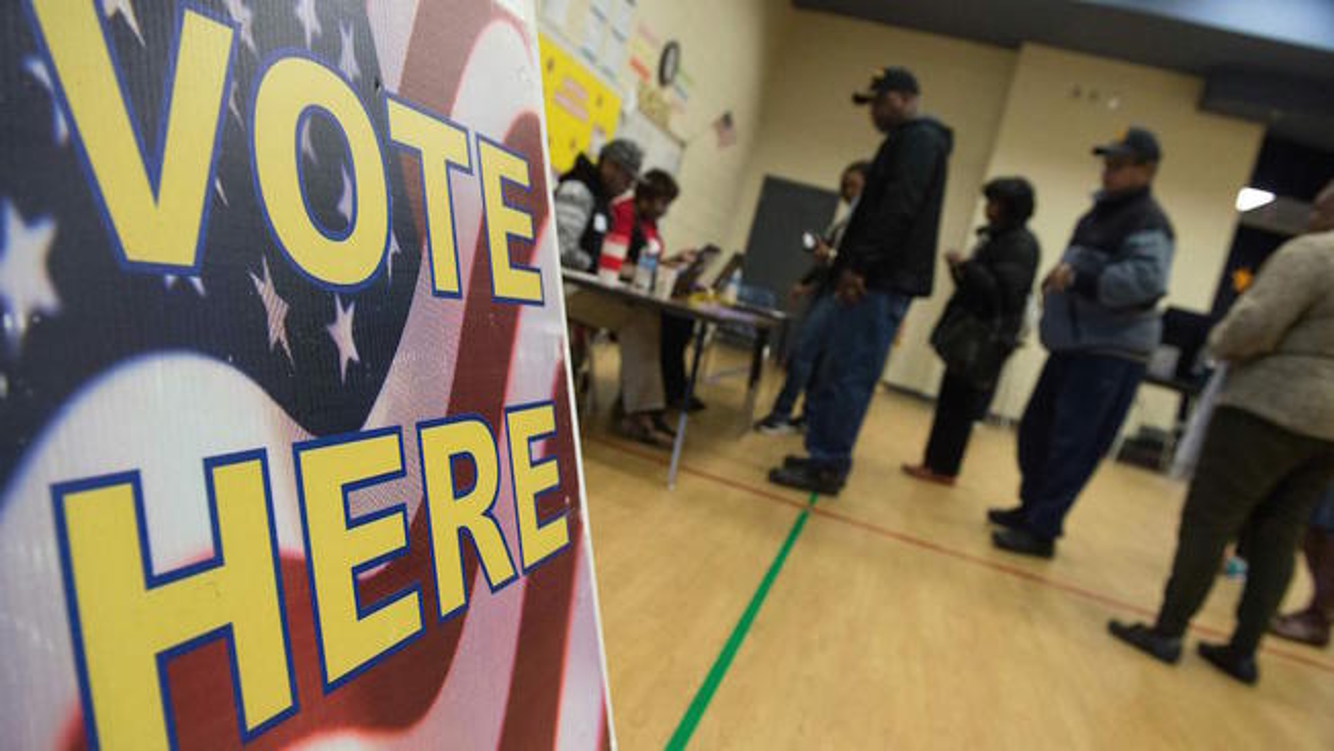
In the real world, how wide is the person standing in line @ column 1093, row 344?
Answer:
0.43 m
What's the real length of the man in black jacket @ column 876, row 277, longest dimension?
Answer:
1.72 m
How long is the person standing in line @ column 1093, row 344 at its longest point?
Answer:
1.68 m
